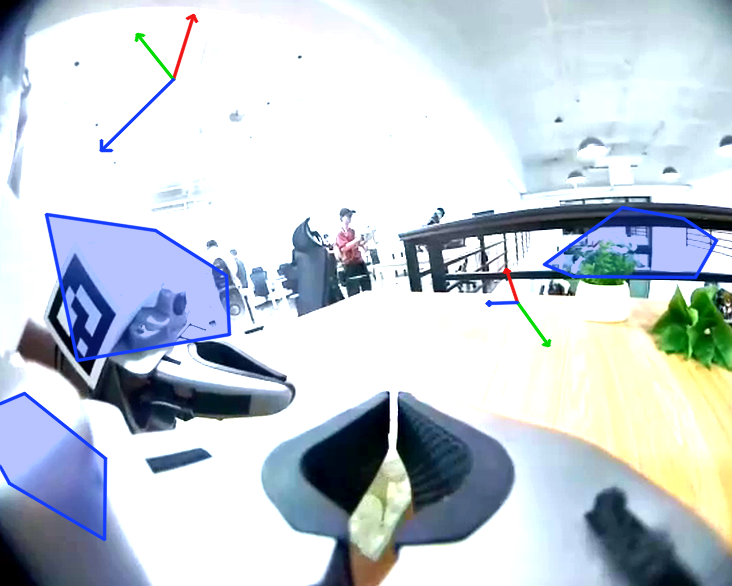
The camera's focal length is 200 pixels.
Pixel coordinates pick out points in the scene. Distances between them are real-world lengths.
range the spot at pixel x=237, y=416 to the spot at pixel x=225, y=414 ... 1.0cm.
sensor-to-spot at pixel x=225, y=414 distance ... 11.7cm.
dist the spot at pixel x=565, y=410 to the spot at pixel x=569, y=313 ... 31.5cm.
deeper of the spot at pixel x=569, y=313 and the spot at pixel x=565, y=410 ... The spot at pixel x=569, y=313.
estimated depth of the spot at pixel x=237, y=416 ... 12.3cm.
